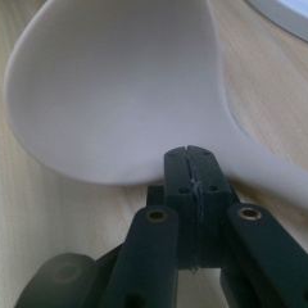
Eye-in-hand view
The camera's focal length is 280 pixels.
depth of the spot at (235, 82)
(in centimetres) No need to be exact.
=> 14 centimetres.
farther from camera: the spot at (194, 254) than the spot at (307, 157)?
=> No.
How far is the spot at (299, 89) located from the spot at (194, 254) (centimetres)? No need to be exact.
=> 10 centimetres.
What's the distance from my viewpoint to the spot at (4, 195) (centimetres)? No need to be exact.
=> 12 centimetres.
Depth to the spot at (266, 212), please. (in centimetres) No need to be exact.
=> 7 centimetres.
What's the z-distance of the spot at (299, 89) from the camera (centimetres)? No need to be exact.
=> 14 centimetres.
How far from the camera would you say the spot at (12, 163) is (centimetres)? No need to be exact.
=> 12 centimetres.
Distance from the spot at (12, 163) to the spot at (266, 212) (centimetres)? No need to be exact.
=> 11 centimetres.
